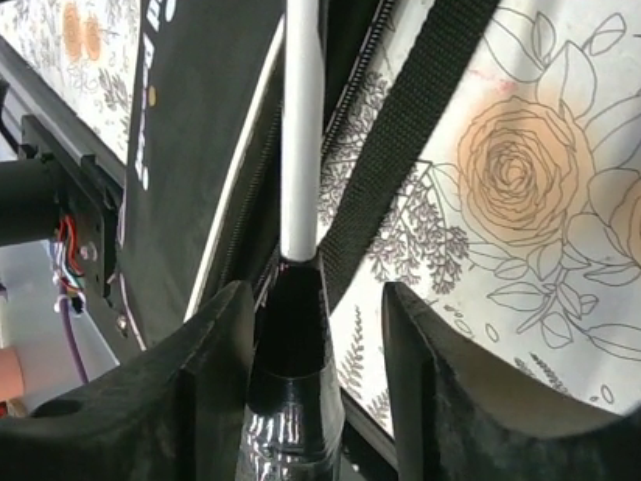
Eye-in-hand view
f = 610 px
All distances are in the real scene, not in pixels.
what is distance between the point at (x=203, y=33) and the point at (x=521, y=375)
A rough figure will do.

Somewhere around 7 inches.

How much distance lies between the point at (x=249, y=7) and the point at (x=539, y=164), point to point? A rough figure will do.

Looks like 4 inches.

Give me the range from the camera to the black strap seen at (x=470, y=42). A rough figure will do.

Close to 6 inches.

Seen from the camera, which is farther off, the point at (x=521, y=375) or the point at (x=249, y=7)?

The point at (x=249, y=7) is farther.

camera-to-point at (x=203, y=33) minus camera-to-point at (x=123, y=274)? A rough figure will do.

Depth difference is -5 inches.

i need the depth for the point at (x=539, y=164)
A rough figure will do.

That's 6 inches.

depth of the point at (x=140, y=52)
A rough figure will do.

Roughly 11 inches from the viewpoint.

